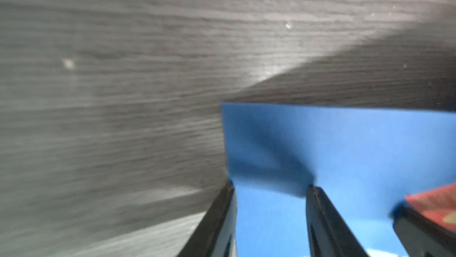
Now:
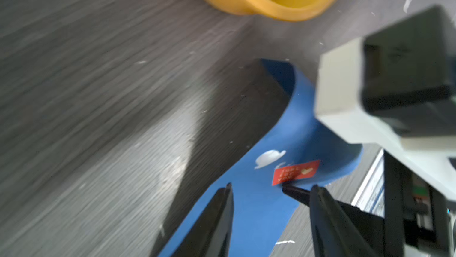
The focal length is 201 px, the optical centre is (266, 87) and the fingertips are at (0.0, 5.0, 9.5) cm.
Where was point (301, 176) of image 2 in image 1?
[437, 220]
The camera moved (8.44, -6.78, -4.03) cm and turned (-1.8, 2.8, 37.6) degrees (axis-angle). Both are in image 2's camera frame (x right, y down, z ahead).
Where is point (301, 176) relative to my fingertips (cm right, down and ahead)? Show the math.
Match in image 1: (437, 220)
Lens distortion: small
Without the rotation = (437, 220) rotated by (1.8, -2.8, -37.6) degrees = (460, 85)
Shift in x = 460 − 301 = 159 px
Pixels from centre = 460 − 266 = 194 px
Depth = (focal length × move right − pixels from centre × move ahead) / shift = (201 × 8.44 − 194 × (-4.03)) / 159 = (1696.44 − (-781.82)) / 159 = 2478.26 / 159 = 15.6 cm
Right of the camera ≈ 2.7 cm
Down from the camera ≈ 6.5 cm
From the fingertips = (right, down, depth) − fingertips = (2.7, 6.5, 15.6) − (0.0, 5.0, 9.5) = (2.7, 1.5, 6.1) cm
If I closed now, would that point be between the fingertips? no
